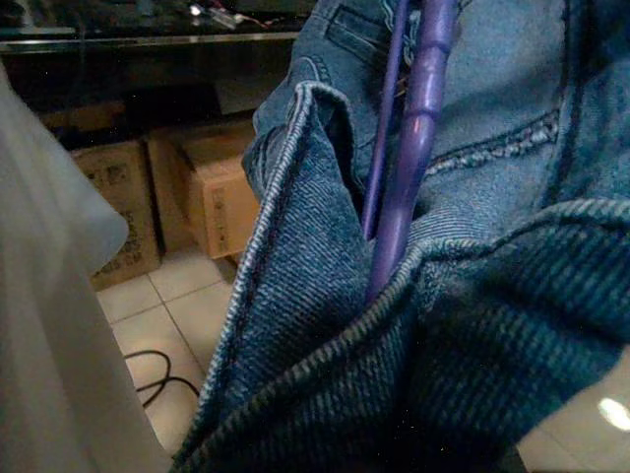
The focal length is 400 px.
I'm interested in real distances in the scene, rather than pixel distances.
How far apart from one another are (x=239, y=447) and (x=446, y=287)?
44 millimetres

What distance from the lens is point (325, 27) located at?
159 mm

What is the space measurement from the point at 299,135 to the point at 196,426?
0.189ft

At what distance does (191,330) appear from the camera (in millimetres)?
924

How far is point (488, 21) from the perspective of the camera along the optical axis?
0.127 metres

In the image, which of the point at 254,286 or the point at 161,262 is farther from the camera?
the point at 161,262

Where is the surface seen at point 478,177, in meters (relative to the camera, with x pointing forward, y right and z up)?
(0.104, 0.042, 0.015)

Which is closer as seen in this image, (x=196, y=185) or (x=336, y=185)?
(x=336, y=185)

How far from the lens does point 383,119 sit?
11.6 centimetres

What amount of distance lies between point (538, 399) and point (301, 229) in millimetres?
48

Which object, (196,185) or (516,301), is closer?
(516,301)

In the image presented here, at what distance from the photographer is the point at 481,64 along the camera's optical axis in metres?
0.121

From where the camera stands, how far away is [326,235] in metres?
0.077

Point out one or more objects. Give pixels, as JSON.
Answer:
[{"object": "purple hanger", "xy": [412, 148]}]

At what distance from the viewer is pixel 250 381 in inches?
2.69

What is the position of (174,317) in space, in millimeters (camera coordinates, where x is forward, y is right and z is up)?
(945, -339, -195)

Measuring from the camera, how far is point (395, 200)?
3.21 inches
